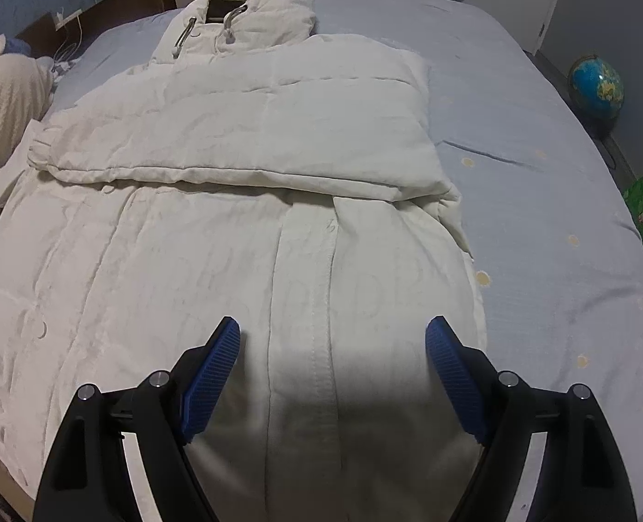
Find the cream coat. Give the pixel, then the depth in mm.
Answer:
[253, 243], 160 mm

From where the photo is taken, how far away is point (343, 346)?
122 millimetres

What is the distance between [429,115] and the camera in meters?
0.25

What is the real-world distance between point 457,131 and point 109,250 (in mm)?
324

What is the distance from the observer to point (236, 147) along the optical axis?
0.18 metres

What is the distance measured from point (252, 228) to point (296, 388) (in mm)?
95

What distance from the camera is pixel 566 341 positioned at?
143 millimetres

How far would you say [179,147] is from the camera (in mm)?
186

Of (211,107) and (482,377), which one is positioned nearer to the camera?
(482,377)

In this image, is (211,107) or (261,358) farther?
(211,107)

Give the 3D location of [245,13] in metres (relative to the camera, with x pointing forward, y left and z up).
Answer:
(0.259, 0.108, 0.329)

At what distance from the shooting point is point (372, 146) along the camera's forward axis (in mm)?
164

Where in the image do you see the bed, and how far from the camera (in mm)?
(544, 207), 194 mm

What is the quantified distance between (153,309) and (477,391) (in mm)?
158

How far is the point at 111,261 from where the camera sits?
16.1 cm

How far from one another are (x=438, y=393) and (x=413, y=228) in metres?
0.09

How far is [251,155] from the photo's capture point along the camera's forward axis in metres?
0.17

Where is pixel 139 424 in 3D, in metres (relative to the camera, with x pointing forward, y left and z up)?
(0.054, 0.048, -0.043)

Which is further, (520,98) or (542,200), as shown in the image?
(520,98)
